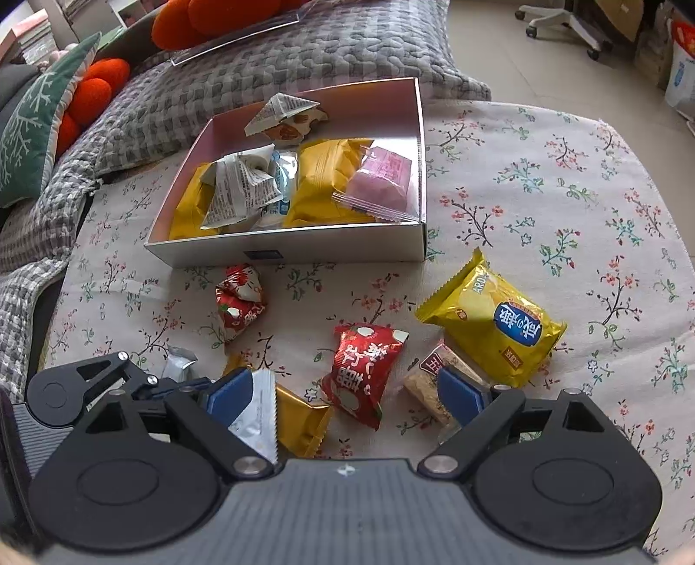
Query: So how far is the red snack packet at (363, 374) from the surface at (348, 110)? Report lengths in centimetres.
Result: Approximately 27.7 centimetres.
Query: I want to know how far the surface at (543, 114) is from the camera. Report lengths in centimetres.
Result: Approximately 27.5 centimetres.
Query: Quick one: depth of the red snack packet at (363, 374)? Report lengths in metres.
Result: Approximately 0.177 metres.
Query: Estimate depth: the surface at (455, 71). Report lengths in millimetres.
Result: Approximately 292 millimetres.
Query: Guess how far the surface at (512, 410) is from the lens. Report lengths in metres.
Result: Approximately 0.075 metres.
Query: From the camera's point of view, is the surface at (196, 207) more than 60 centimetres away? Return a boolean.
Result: False
